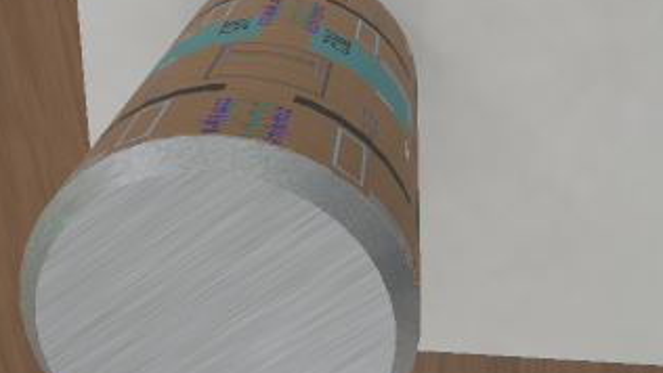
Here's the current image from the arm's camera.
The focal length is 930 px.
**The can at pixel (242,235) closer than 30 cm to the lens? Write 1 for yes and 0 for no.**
1

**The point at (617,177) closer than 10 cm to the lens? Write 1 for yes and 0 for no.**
0

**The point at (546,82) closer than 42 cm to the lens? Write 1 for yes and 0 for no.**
1

